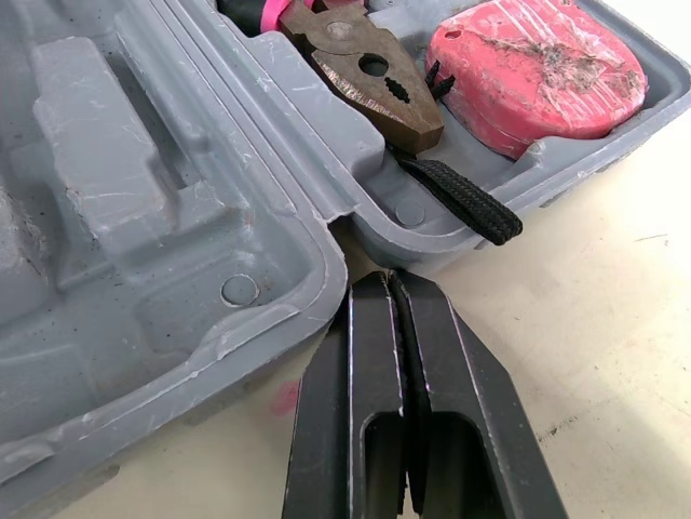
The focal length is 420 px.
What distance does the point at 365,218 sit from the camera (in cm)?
9.1

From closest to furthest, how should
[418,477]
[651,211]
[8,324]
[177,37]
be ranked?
[418,477] → [8,324] → [177,37] → [651,211]

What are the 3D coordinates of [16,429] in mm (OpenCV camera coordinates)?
(-64, 32, 81)

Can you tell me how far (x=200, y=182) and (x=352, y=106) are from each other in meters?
0.04

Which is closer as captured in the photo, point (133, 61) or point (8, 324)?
point (8, 324)

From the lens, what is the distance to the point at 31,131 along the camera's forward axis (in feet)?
0.37

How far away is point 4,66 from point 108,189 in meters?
0.07

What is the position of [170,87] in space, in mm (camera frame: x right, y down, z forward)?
(-45, -45, 106)

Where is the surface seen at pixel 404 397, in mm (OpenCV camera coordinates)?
(8, 19, 61)

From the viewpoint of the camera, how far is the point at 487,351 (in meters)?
0.07

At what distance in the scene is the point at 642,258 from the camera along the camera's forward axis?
0.13m

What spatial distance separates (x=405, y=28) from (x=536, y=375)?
0.342ft

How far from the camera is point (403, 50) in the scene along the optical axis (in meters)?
0.12

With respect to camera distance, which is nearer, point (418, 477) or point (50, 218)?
point (418, 477)

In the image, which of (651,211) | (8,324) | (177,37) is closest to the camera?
(8,324)

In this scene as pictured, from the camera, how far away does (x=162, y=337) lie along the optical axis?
0.09 meters

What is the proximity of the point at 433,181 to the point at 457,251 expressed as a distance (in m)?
0.02

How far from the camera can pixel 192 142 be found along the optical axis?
0.10 meters

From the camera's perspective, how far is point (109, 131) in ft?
0.31

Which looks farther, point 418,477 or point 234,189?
point 234,189

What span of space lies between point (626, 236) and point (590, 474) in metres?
0.07

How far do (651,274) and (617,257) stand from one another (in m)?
0.01

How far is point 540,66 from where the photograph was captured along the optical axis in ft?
0.36
